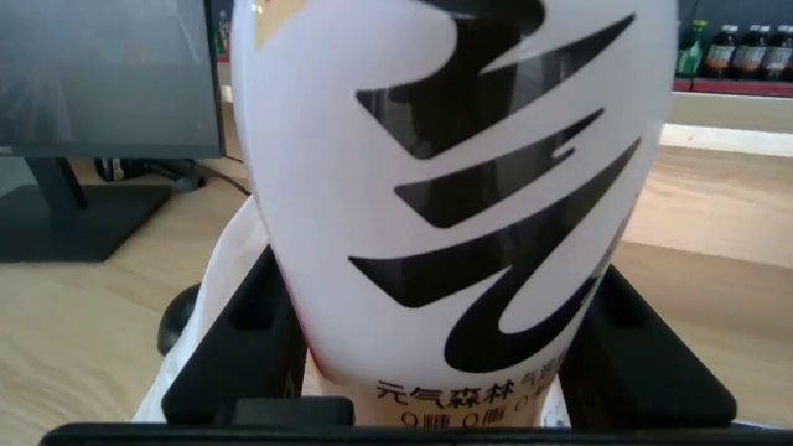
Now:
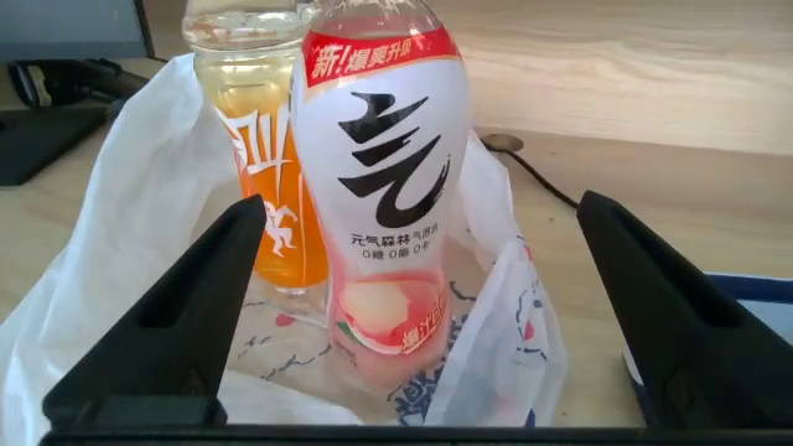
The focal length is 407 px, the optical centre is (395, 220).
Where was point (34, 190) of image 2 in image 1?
[113, 268]
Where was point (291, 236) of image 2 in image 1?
hidden
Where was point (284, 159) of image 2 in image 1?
hidden
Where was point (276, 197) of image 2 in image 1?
hidden
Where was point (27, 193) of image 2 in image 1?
[108, 271]
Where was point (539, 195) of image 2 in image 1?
hidden
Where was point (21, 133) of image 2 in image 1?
[101, 210]
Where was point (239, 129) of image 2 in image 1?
hidden
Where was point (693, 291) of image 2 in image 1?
on the gripper
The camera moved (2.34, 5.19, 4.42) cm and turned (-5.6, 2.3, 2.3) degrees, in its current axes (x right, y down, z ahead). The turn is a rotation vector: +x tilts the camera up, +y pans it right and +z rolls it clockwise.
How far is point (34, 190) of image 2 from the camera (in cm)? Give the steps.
Same point in image 1: (113, 268)
Lens distortion: small
With the camera's turn undone = (113, 268) rotated by (5.6, -2.3, -2.3) degrees = (92, 241)
Disparity in x = 92 − 34 = 58 px
Pixels from centre = 92 − 395 = -303 px
Depth = (focal length × move right − pixels from centre × move ahead) ÷ disparity = (407 × 2.34 − (-303) × 4.42) ÷ 58 = (952.38 − (-1339.26)) ÷ 58 = 2291.64 ÷ 58 = 39.5 cm
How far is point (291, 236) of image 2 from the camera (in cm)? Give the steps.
Same point in image 1: hidden, so can't triangulate
Estimated depth ≈ 21.3 cm
